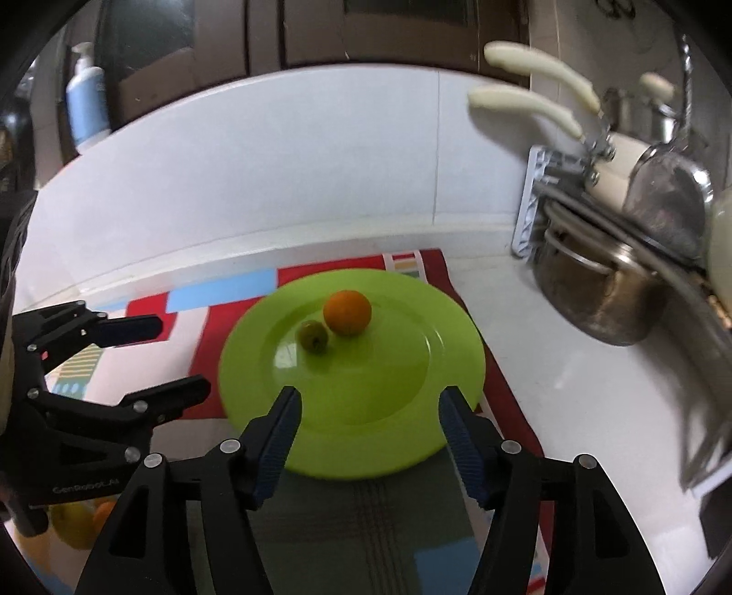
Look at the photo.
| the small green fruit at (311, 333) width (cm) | 3 |
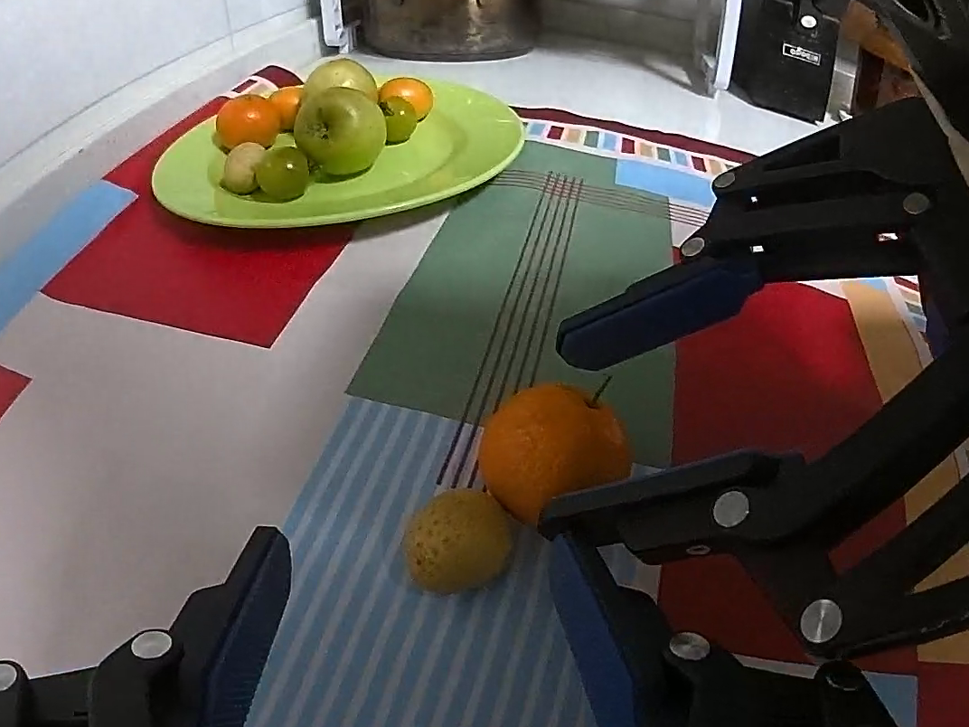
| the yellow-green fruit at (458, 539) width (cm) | 3 |
